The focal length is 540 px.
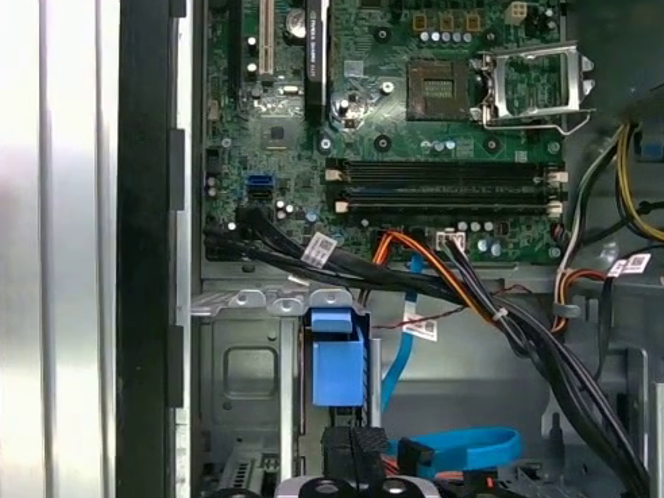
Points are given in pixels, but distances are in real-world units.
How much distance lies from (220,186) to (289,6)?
13.1cm

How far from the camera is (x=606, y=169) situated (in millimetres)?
384

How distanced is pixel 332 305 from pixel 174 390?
7.0 cm

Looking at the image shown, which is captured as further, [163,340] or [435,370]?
[435,370]

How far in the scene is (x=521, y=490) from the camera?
35.0 cm

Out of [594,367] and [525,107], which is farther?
[525,107]

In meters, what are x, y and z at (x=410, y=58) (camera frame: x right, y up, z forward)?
(0.054, 0.130, 0.366)

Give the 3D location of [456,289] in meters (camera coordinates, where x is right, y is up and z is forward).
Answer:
(0.072, -0.023, 0.313)

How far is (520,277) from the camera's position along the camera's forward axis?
1.246ft

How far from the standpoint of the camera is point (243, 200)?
0.357 meters

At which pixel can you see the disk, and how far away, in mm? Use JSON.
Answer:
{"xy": [336, 354], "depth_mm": 221}

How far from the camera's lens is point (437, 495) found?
113 millimetres

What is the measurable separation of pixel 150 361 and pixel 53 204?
0.741 feet

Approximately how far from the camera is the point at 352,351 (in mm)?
221

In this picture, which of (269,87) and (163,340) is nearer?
(163,340)

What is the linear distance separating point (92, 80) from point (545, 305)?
0.356m

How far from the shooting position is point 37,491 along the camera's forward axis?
36.8 centimetres

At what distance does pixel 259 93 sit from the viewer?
0.357 meters
